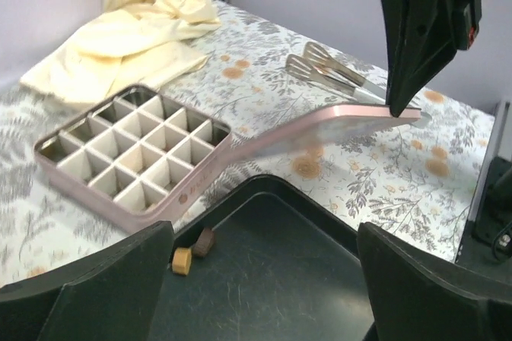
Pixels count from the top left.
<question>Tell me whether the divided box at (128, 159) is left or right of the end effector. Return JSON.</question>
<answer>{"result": "left"}</answer>
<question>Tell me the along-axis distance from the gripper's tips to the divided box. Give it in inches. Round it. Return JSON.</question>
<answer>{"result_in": 8}</answer>
